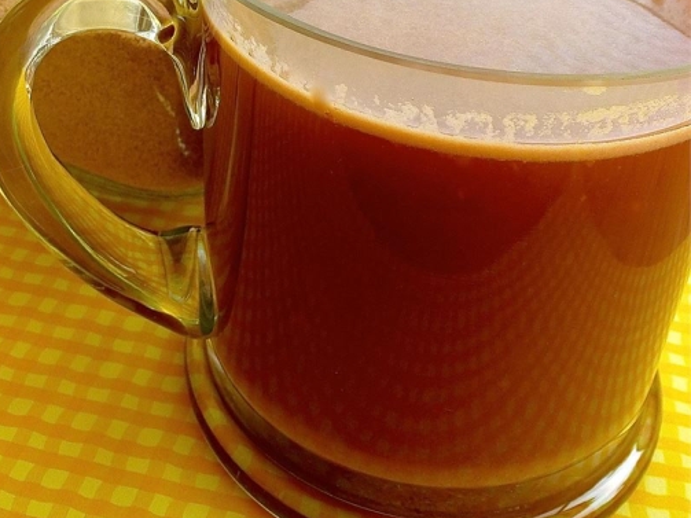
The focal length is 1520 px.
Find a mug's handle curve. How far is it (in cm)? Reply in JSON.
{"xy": [44, 179], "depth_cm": 25.0}
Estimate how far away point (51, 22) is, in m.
0.241
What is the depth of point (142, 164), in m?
0.298
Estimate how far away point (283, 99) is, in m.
0.219
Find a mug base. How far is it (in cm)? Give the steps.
Pixel: (416, 504)
Edge pixels: (214, 451), (627, 492)
Size in the image = sqrt((627 - 214)^2 + (492 - 451)^2) = 415 px
Physical size: about 6.8 cm
Distance from the camera = focal length * physical size / size in the image = 1520 * 6.8 / 415 = 24.9 cm
